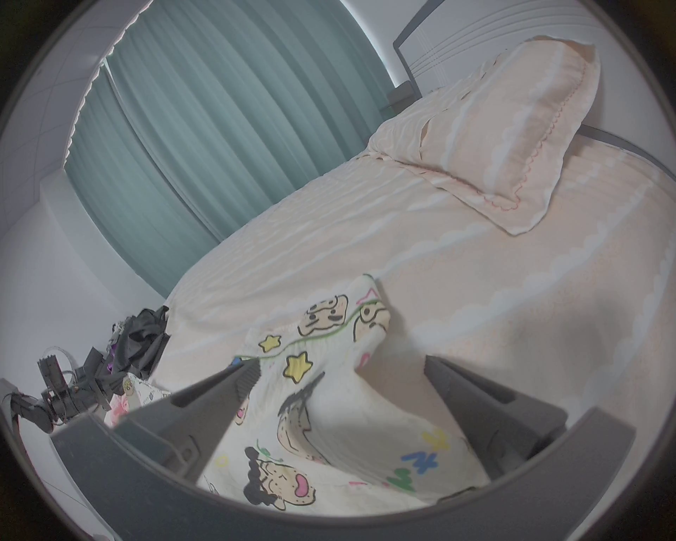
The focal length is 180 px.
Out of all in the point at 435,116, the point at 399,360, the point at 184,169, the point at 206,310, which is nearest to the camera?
the point at 399,360

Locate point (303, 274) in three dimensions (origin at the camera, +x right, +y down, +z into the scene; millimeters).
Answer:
(-43, 4, 232)

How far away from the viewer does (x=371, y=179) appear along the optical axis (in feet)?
1.233

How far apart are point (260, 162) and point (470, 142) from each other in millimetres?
1308

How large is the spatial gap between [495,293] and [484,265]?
0.027 meters

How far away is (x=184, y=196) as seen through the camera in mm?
1150

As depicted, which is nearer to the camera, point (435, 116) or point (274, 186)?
point (435, 116)

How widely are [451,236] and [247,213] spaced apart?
4.869 feet

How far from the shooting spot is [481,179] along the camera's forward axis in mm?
157

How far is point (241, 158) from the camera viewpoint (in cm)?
105.8

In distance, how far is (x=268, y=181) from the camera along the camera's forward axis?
1.177 m

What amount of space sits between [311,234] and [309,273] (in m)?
0.112

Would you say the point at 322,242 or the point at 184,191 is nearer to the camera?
the point at 322,242

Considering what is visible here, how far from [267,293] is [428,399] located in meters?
0.226

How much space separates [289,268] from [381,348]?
0.633 feet

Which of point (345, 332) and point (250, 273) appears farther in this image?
point (250, 273)

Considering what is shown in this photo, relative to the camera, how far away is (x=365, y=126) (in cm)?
103.4

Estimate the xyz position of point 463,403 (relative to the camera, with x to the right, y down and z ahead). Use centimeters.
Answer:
(5.2, 5.4, 5.4)

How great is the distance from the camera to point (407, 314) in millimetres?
120

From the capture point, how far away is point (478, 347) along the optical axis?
8.2 centimetres

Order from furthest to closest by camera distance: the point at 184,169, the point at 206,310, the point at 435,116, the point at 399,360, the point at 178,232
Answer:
the point at 178,232 > the point at 184,169 > the point at 206,310 > the point at 435,116 > the point at 399,360

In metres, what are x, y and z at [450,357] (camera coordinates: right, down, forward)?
(0.064, 0.049, 0.087)

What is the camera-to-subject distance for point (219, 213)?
1.291m
